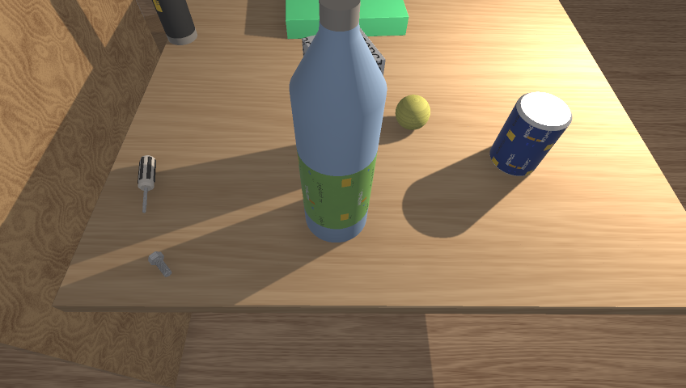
I want to know how far the can @ 530,132 is from the ball @ 412,112. Answer: 17.0 cm
How far back from the lens is the point at 238,319? Answer: 134.2 cm
How far is the bottle @ 337,123 from me, looking through this camera? Answer: 30.3 cm
The ball @ 412,112 is how far from the camera? Answer: 57.0 cm
From where this photo was taken, how far away is the can @ 530,132? Answer: 49.0 cm
is the camera less than 28 cm away from the bolt @ 159,263 Answer: no
